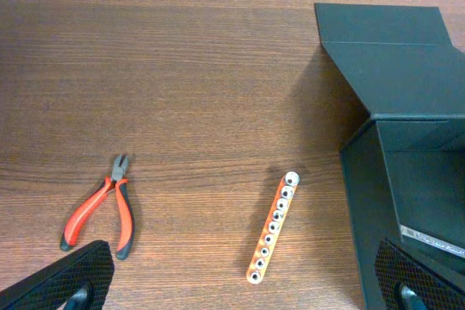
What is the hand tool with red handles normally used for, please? Gripping or cutting small things
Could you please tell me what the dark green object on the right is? It is an open box with a lid.
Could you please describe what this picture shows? A pair of pliers with red handles and a red strip with a row of pale round spots lie on a brown wooden surface beside an open dark green box, with dark gripper fingers at the bottom corners.
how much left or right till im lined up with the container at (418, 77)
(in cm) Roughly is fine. Right: 21 cm
